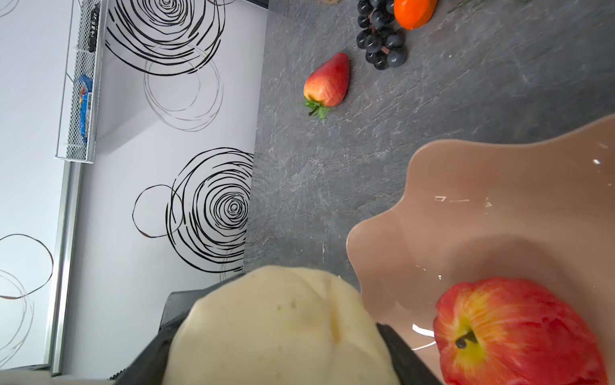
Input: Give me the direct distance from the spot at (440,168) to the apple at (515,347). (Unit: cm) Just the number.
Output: 9.8
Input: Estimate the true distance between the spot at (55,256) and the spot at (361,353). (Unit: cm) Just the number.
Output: 71.8
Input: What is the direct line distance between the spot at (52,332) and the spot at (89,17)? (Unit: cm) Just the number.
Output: 61.3
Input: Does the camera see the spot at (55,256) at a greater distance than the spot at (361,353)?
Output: Yes.
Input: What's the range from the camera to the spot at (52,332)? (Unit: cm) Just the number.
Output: 51.3
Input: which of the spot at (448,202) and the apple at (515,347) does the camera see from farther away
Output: spot at (448,202)
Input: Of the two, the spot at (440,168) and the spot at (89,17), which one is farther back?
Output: spot at (89,17)
